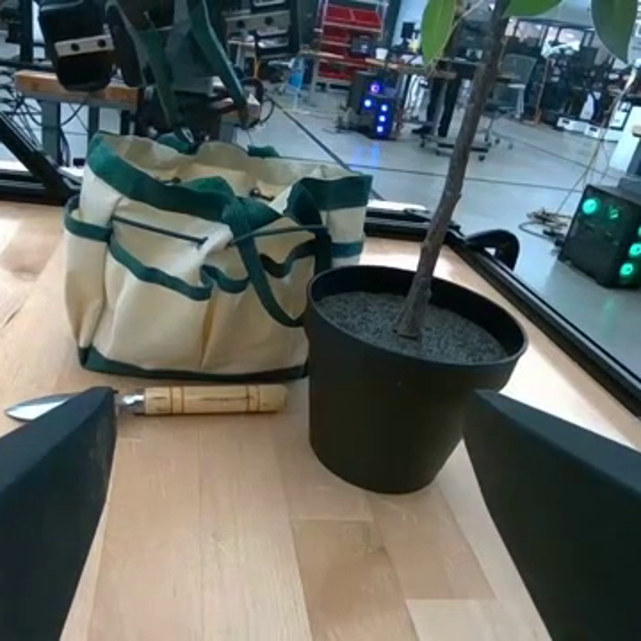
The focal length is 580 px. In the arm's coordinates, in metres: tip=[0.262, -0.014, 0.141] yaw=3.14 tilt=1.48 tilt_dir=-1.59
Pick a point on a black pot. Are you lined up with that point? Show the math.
Black pot: at (390, 397)
Spot straight below the gripper: below the image
Gap right in the image ≈ 0.073 m
Gap up in the image ≈ 0.150 m
Image right, in the arm's axes = (cos(yaw), sin(yaw)) = (cos(3.14), sin(3.14)) = (-1.000, 0.002)
Image up, in the arm's axes = (-sin(yaw), cos(yaw)) = (-0.002, -1.000)
Move = gap right × image right + gap up × image up = 0.073 × (-1.000, 0.002) + 0.150 × (-0.002, -1.000) = (-0.073, -0.150) m
Target = tip + move = (0.262, -0.014) + (-0.073, -0.150) = (0.189, -0.164) m
Distance to move = √((-0.073)² + (-0.150)²) = 0.167 m
Lined up (within 0.02 m)? 0.167 ≥ 0.02, so no
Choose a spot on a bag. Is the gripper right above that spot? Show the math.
Bag: at (207, 228)
Spot straight below the gripper: below the image
Gap right in the image ≈ -0.027 m
Gap up in the image ≈ 0.234 m
Image right, in the arm's axes = (cos(yaw), sin(yaw)) = (cos(3.14), sin(3.14)) = (-1.000, 0.002)
Image up, in the arm's axes = (-sin(yaw), cos(yaw)) = (-0.002, -1.000)
Move = gap right × image right + gap up × image up = -0.027 × (-1.000, 0.002) + 0.234 × (-0.002, -1.000) = (0.027, -0.234) m
Target = tip + move = (0.262, -0.014) + (0.027, -0.234) = (0.289, -0.248) m
Distance to move = √(0.027² + (-0.234)²) = 0.236 m
Lined up (within 0.02 m)? 0.236 ≥ 0.02, so no
